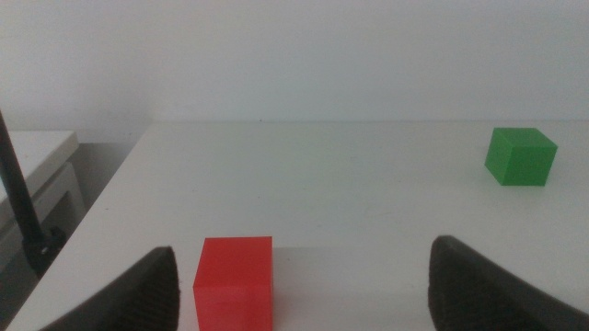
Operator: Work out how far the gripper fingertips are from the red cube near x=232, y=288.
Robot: 160 millimeters.
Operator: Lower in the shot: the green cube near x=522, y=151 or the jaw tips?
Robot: The jaw tips.
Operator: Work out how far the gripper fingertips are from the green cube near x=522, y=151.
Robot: 415 millimeters.
